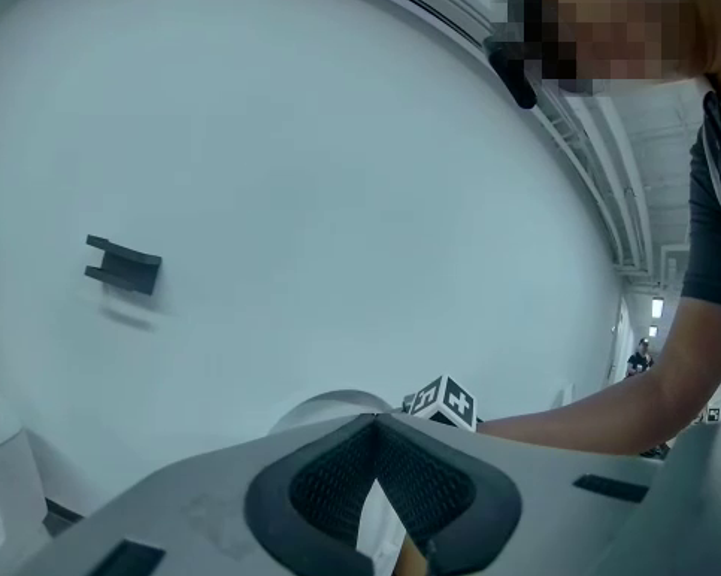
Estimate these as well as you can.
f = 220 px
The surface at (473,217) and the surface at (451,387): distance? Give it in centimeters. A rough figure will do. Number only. 75
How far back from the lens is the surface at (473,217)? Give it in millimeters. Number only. 805
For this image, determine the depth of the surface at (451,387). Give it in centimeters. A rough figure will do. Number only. 26
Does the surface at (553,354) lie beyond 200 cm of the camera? No
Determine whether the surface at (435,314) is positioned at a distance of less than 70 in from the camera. Yes
